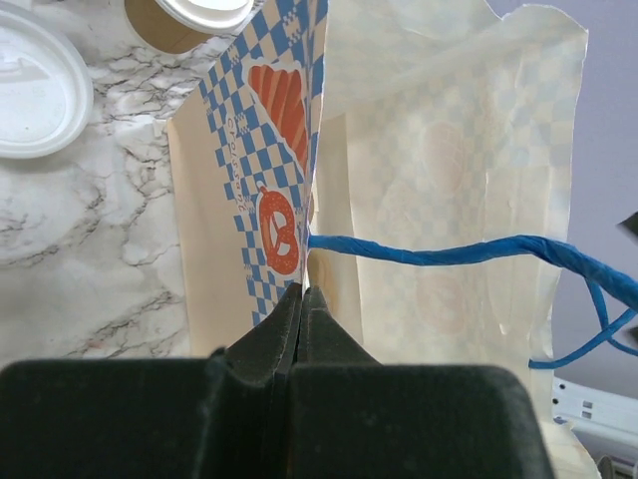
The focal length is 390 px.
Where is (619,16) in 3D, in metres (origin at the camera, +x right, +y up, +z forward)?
(0.425, 0.325, 0.553)

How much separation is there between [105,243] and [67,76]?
126 mm

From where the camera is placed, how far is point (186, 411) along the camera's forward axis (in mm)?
32

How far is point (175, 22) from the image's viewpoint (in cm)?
28.5

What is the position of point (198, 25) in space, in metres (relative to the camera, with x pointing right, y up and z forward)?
(-0.088, 0.157, 0.278)

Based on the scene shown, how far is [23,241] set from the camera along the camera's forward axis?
28.4 centimetres

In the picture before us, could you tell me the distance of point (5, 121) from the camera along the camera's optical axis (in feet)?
0.82

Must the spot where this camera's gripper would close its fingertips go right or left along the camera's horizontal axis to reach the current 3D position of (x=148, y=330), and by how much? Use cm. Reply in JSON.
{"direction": "left", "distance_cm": 14.4}

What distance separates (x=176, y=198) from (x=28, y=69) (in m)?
0.14

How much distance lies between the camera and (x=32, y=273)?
0.29 meters

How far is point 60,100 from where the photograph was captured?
0.27 meters

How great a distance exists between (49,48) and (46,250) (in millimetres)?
143

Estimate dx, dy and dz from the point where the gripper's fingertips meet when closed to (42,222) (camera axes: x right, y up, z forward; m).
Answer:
(-0.204, 0.035, 0.142)

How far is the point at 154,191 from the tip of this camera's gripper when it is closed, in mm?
248

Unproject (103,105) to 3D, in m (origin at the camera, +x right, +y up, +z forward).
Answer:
(-0.180, 0.114, 0.318)

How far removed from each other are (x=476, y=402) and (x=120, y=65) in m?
0.39

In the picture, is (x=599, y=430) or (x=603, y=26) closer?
(x=599, y=430)

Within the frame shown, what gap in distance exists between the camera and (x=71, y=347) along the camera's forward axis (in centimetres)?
30.1

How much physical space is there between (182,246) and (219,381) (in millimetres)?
334

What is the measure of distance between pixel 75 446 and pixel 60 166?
33.5 cm

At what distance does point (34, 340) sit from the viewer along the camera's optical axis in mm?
287

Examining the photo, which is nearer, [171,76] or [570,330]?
[171,76]

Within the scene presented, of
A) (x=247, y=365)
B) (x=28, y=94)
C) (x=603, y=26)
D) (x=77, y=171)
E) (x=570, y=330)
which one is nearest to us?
(x=247, y=365)

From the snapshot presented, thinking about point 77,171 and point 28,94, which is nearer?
point 28,94

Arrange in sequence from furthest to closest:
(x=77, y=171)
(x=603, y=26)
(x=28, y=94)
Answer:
(x=603, y=26) → (x=77, y=171) → (x=28, y=94)

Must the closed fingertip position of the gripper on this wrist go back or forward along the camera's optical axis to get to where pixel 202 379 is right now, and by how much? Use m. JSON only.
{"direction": "back", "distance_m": 0.114}

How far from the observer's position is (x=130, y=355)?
1.074 ft
